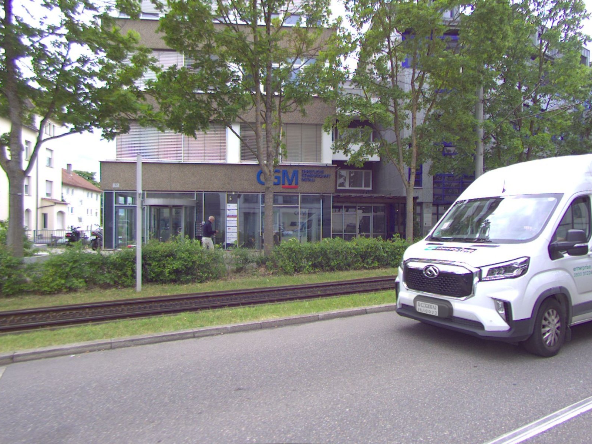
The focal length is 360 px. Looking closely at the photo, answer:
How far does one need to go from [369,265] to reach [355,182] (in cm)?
2173

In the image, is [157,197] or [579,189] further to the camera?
[157,197]

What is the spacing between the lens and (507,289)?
14.9ft

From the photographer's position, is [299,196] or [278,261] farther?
[299,196]

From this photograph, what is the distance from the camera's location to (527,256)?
185 inches

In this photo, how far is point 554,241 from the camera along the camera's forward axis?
4784mm

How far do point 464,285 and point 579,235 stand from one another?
4.95 feet

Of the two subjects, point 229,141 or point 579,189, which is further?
point 229,141

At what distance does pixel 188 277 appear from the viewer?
9522mm

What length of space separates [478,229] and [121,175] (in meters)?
16.0

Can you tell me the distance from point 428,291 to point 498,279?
101cm

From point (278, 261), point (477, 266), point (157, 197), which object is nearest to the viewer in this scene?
point (477, 266)

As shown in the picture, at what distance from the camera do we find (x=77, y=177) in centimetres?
6034

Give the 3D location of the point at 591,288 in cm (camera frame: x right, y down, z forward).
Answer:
(414, 90, 516)

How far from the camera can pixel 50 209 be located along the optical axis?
4020 cm

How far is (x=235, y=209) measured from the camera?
17985 mm

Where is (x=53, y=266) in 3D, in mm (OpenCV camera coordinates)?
(-5480, 977, 8140)

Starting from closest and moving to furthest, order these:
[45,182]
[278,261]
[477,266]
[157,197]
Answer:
[477,266], [278,261], [157,197], [45,182]

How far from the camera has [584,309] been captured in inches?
199

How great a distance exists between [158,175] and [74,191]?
48.4 meters

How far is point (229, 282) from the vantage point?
9459 mm

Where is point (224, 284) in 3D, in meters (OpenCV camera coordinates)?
(-1.85, 1.54, 9.27)

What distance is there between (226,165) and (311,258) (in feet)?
26.9
